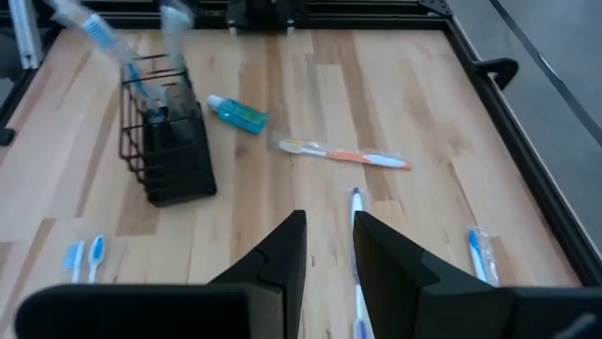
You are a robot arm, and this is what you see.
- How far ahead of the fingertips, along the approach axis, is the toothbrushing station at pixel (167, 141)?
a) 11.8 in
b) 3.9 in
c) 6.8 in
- a
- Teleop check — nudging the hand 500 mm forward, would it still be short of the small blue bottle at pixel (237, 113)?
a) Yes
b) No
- b
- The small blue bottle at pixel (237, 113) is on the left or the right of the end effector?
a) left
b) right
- a
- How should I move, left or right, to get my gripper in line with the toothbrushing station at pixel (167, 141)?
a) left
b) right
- a
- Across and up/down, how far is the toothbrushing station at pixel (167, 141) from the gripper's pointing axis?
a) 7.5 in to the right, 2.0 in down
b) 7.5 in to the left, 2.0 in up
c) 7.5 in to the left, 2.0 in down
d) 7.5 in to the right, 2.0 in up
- c
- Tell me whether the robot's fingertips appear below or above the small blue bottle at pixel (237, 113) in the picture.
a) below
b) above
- a
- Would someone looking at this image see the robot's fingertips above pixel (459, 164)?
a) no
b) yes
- a
